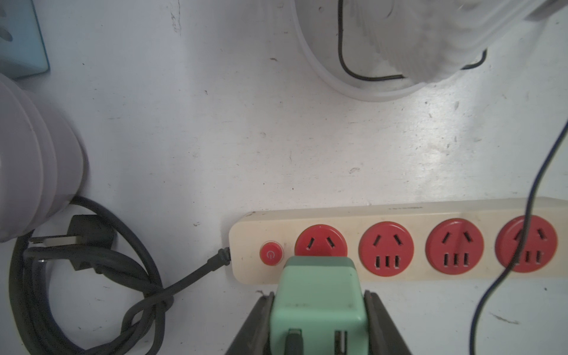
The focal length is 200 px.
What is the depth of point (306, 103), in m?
0.15
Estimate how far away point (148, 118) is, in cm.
16.6
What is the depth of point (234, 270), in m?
0.15
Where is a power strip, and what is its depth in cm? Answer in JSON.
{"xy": [263, 227], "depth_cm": 14.2}
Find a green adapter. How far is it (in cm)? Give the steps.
Position in the image: (318, 306)
Endpoints: (272, 305), (364, 305)
Apparent size = 364 - 272 = 92 px
Actual size ≈ 3.5 cm
Distance = focal length * actual size / apparent size = 200 * 3.5 / 92 = 7.6 cm
